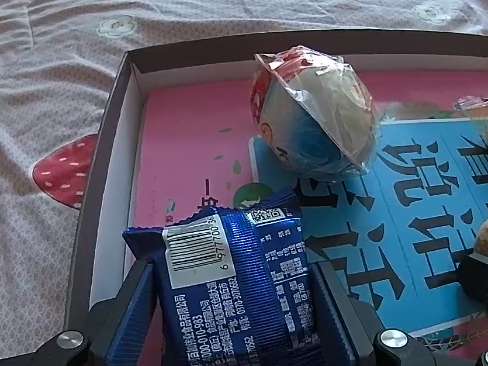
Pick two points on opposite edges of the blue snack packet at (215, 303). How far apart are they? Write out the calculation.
Physical span ≈ 4.9 cm
Opposite edges: (162, 316), (308, 282)
Span in pixels = √((308 - 162)² + (316 - 282)²) = 150 px
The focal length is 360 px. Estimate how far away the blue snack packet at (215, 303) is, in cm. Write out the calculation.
Depth = focal length · physical span / span in pixels = 360 · 4.9 / 150 = 11.8 cm
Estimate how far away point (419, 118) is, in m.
0.193
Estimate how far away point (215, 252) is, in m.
0.120
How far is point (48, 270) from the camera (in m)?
0.150
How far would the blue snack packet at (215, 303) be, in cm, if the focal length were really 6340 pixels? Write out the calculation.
Depth = focal length · physical span / span in pixels = 6340 · 4.9 / 150 = 207.1 cm
